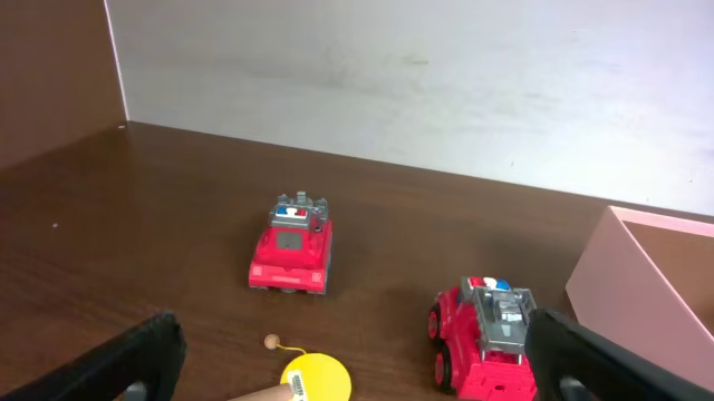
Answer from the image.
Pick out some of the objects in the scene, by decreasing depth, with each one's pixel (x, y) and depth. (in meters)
red toy truck: [292, 253], 0.308 m
pink box: [643, 282], 0.261 m
yellow paddle toy: [310, 377], 0.252 m
red toy truck: [478, 326], 0.238 m

